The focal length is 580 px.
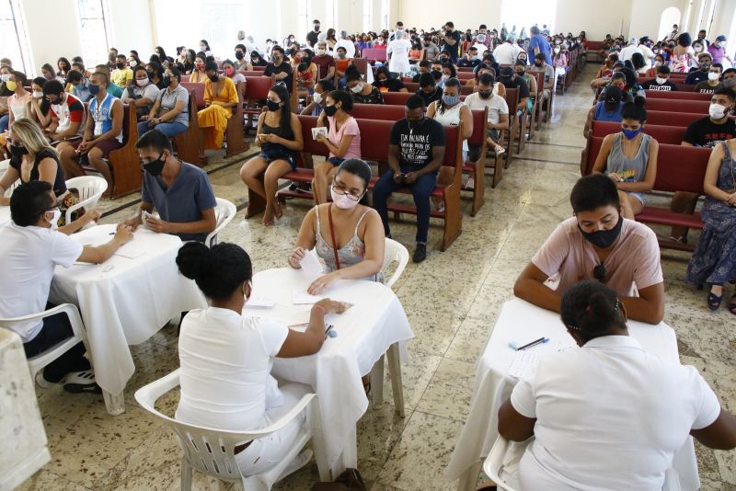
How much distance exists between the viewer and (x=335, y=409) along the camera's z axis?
213 cm

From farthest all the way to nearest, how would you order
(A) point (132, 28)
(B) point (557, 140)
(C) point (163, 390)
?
(A) point (132, 28) → (B) point (557, 140) → (C) point (163, 390)

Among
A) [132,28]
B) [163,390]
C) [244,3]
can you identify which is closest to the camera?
[163,390]

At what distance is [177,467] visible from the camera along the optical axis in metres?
2.50

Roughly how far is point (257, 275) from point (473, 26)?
84.0 feet

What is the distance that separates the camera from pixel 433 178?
15.6 ft

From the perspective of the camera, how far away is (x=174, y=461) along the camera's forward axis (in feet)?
8.35

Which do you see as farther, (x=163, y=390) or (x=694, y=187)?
(x=694, y=187)

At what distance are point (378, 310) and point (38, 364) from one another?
158cm

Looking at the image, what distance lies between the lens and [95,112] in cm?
610

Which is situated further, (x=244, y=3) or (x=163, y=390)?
(x=244, y=3)

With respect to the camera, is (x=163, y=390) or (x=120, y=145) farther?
(x=120, y=145)

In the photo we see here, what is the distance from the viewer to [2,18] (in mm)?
10617

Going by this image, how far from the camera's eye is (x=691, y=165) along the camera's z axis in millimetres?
4332

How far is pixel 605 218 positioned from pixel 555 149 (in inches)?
246

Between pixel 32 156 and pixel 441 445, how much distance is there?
3.21 metres

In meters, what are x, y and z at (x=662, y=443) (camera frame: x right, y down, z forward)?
(0.70, 0.47, 1.38)

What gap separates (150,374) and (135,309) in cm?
50

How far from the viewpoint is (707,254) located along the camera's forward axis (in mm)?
3955

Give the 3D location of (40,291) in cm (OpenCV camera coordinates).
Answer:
(-150, 21, 266)

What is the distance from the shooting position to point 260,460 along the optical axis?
6.32 feet

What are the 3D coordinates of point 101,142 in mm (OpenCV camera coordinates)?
(-2803, -1079, 6113)

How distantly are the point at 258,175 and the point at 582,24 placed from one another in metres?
22.7
